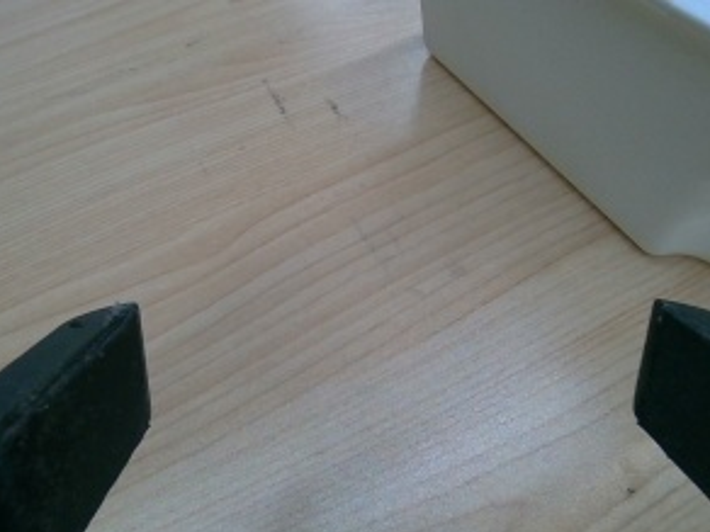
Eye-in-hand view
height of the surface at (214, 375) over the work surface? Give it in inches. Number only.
0.0
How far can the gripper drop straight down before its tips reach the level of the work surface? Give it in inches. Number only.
2.1
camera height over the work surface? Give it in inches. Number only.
6.0
